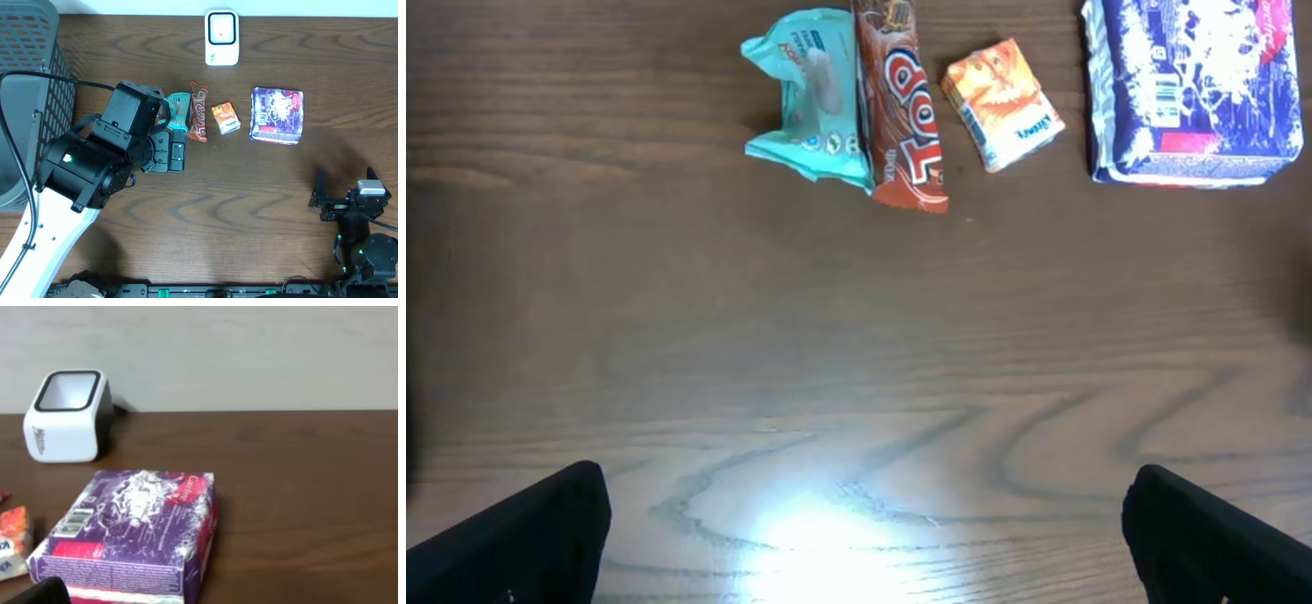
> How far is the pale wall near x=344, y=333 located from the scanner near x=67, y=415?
395 mm.
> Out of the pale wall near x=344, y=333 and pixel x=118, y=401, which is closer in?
The pale wall near x=344, y=333.
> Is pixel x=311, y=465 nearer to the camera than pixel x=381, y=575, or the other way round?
Pixel x=381, y=575.
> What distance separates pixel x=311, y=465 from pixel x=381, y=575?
180 mm.
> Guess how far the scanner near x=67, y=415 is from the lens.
473 mm.
